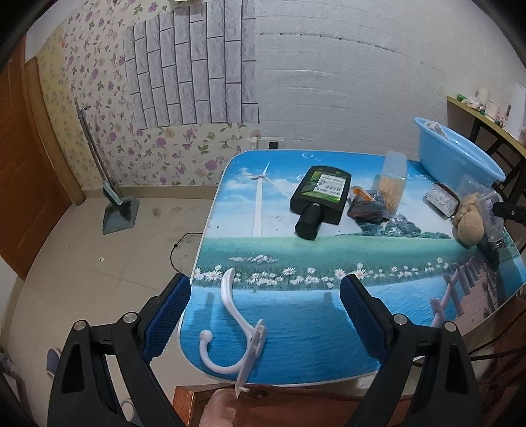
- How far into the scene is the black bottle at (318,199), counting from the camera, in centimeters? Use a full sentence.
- In camera coordinates, the black bottle at (318,199) has a depth of 21.2 cm.
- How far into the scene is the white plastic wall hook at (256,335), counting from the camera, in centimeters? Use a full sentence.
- In camera coordinates, the white plastic wall hook at (256,335) has a depth of 12.4 cm.
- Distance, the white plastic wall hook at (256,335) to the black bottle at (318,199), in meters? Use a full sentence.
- Between the white plastic wall hook at (256,335) and the black bottle at (318,199), the distance is 0.150 m.
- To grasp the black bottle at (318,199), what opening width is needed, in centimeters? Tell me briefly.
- For the black bottle at (318,199), the width is 5.8 cm.
